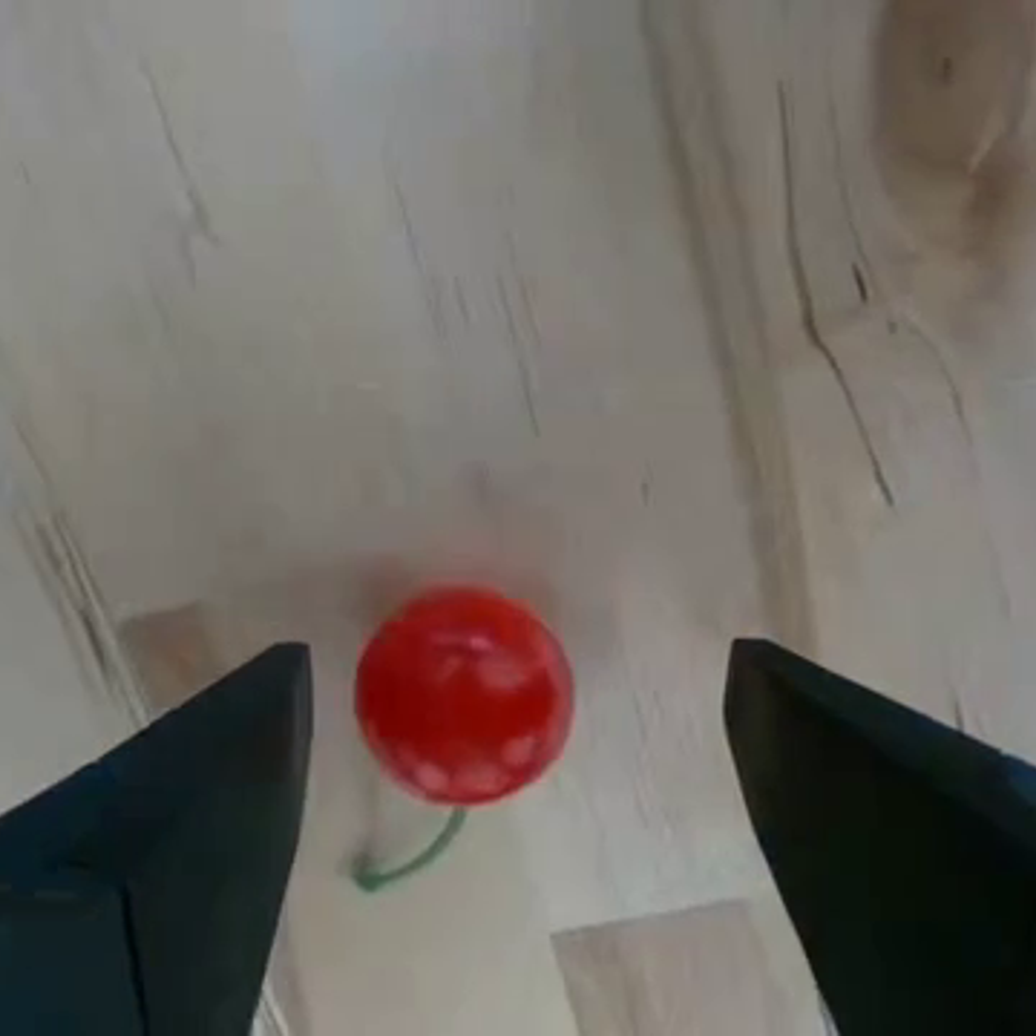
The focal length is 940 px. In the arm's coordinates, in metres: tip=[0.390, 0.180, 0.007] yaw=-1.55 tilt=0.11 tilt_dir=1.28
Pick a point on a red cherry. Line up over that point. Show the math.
Red cherry: at (461, 674)
Where the gripper would land: (534, 679)
Offset right in the image ≈ -0.008 m
Offset up in the image ≈ 0.003 m
Image right, in the arm's axes = (cos(yaw), sin(yaw)) = (cos(-1.55), sin(-1.55)) = (0.021, -1.000)
Image up, in the arm's axes = (-sin(yaw), cos(yaw)) = (1.000, 0.021)
Move = offset right × image right + offset up × image up = -0.008 × (0.021, -1.000) + 0.003 × (1.000, 0.021) = (0.003, 0.008) m
Target = tip + move = (0.390, 0.180) + (0.003, 0.008) = (0.393, 0.188) m
Length of the move = √(0.003² + 0.008²) = 0.009 m
Lined up before moving (within 0.02 m)? 0.009 < 0.02, so yes
